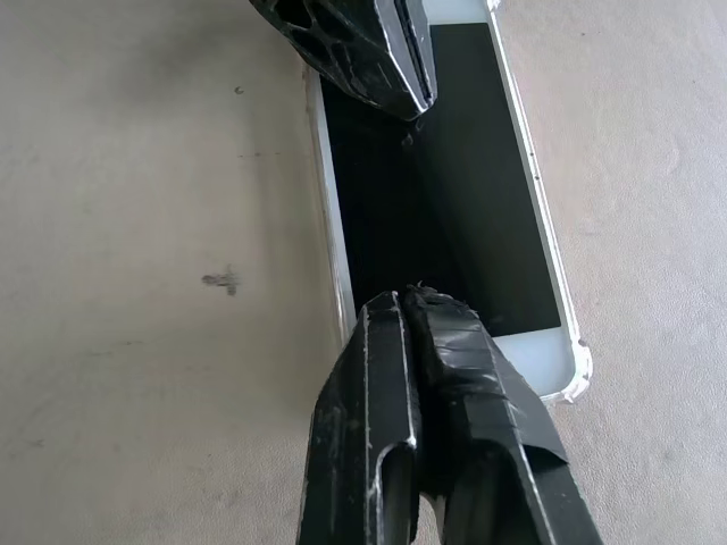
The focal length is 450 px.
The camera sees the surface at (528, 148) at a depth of 12 cm.
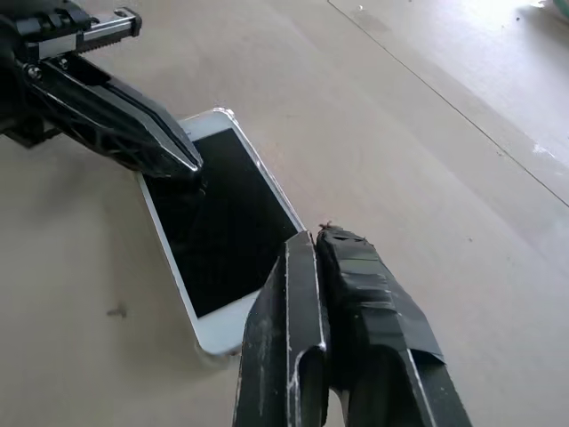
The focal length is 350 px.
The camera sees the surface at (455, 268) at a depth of 15 cm.
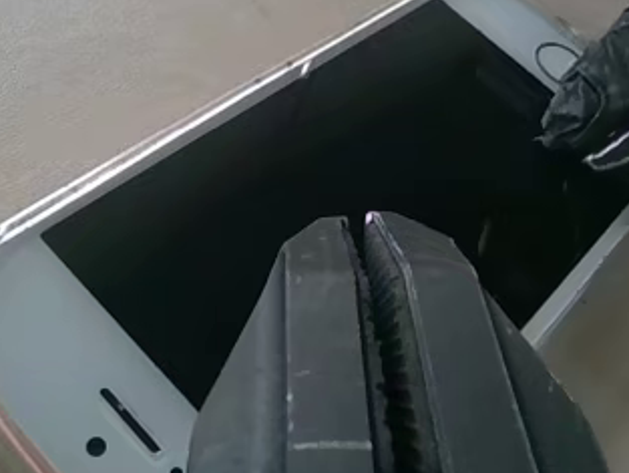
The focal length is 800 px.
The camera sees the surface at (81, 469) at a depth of 9 cm.
